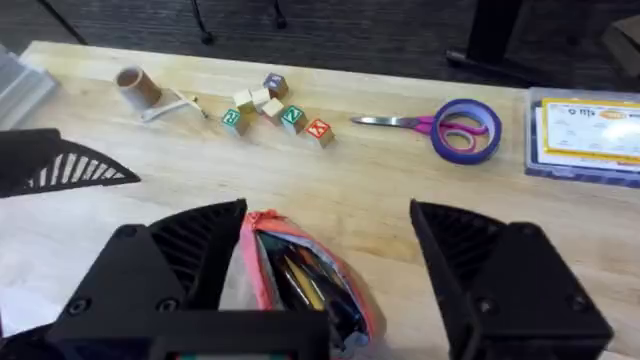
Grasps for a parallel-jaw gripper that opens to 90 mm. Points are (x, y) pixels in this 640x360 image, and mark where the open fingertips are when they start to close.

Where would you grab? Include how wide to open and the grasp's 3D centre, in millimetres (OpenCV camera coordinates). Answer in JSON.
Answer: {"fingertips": [[420, 136], [482, 140]], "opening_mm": 88, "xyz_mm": [191, -56, 553]}

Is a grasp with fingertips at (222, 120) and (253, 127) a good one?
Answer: Yes

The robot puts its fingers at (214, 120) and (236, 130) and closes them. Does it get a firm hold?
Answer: No

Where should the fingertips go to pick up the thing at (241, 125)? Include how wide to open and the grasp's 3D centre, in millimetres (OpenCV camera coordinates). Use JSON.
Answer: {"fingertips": [[228, 138], [250, 118]], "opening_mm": 53, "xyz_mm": [-148, -81, 634]}

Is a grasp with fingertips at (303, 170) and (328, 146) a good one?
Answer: No

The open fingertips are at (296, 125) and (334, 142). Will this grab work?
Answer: No

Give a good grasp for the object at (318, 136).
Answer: [[302, 145], [338, 125]]

